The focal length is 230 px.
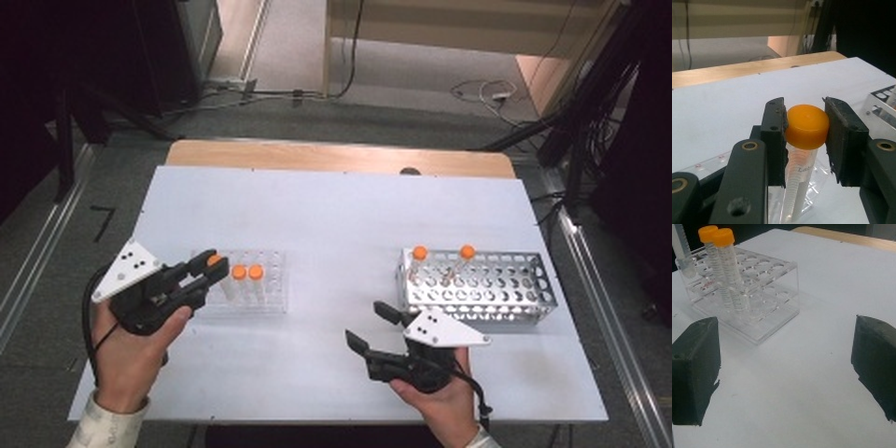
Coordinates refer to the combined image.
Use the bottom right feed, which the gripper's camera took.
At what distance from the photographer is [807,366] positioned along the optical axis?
0.794 feet

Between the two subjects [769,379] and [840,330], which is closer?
[769,379]

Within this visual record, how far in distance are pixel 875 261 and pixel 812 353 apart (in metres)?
0.25

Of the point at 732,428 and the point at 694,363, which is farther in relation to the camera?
the point at 732,428

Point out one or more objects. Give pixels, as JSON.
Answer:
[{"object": "clear rack", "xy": [758, 308]}]

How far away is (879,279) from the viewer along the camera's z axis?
362mm

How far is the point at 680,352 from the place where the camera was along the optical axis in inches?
2.84

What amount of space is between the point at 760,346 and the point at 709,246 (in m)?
0.12

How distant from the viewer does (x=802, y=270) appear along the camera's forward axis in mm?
405

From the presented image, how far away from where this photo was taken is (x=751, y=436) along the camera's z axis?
190 mm

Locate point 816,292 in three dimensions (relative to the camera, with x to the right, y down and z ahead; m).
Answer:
(0.049, -0.066, 0.347)

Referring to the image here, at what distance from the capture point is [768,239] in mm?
540

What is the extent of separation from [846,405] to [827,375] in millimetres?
37

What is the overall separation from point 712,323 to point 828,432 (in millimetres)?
144

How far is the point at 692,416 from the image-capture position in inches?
2.87

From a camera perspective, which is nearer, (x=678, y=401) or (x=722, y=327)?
(x=678, y=401)

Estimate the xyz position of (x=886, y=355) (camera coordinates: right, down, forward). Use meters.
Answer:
(0.035, 0.007, 0.082)

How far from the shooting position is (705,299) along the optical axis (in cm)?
35.5
